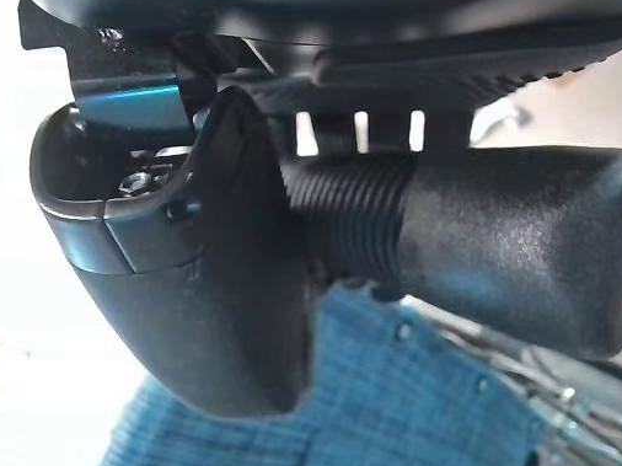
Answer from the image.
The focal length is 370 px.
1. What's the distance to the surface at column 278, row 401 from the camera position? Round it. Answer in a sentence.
The z-distance from the camera to the surface at column 278, row 401 is 9 cm.
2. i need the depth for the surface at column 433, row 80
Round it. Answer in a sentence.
In camera coordinates, the surface at column 433, row 80 has a depth of 6 cm.
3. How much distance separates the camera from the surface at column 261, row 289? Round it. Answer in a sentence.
The surface at column 261, row 289 is at a depth of 7 cm.
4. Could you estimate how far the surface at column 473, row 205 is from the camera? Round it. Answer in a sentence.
The picture puts the surface at column 473, row 205 at a depth of 6 cm.
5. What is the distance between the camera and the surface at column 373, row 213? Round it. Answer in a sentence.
Relative to the camera, the surface at column 373, row 213 sits at a depth of 7 cm.
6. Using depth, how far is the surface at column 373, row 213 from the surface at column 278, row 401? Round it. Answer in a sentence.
Taking depth into account, the surface at column 373, row 213 and the surface at column 278, row 401 are 5 cm apart.
